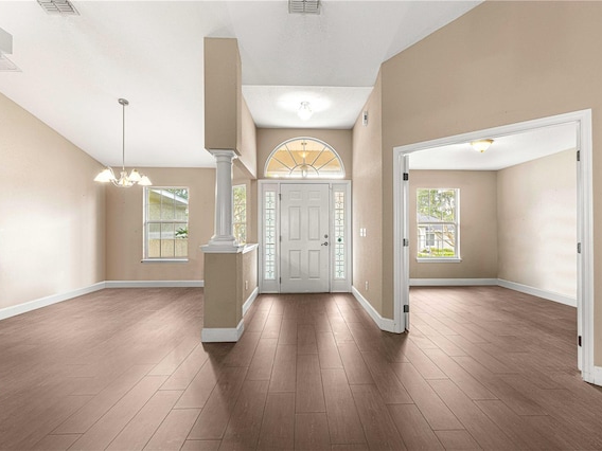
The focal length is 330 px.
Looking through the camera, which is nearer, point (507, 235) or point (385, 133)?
point (385, 133)

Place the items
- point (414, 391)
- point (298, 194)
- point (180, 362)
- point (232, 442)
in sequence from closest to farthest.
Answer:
point (232, 442) < point (414, 391) < point (180, 362) < point (298, 194)

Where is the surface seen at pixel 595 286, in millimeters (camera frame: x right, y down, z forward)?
(2329, 482, 2569)

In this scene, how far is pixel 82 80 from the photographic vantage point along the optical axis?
468cm

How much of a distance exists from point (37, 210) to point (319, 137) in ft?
16.2

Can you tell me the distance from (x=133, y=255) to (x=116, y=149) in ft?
7.24

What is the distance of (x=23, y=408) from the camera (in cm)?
235

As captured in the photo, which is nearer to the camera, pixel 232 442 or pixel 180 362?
pixel 232 442

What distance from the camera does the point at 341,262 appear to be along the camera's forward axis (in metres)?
6.48

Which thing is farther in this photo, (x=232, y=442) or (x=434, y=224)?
(x=434, y=224)

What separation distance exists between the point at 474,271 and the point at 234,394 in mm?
6491

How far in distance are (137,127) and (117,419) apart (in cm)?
492

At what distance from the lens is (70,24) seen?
12.3 feet

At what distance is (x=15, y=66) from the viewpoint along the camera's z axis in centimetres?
441

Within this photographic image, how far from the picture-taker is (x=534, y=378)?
8.80 feet

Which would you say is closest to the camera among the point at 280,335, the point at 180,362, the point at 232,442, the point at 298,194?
the point at 232,442

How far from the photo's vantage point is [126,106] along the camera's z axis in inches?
206

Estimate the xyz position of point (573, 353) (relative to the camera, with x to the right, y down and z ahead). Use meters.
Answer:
(2.69, 1.26, 3.20)

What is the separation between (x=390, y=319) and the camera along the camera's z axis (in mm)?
3990

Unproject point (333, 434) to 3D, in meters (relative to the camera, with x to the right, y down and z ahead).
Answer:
(0.19, 1.24, 1.97)

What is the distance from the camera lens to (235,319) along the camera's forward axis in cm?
372

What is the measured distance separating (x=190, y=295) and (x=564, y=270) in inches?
261

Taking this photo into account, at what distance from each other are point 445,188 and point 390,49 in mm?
4389
